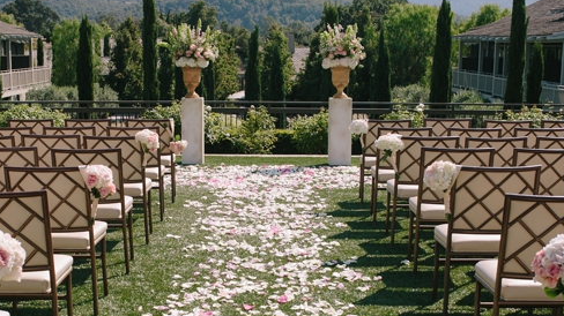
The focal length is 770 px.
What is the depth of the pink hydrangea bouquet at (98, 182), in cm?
572.7
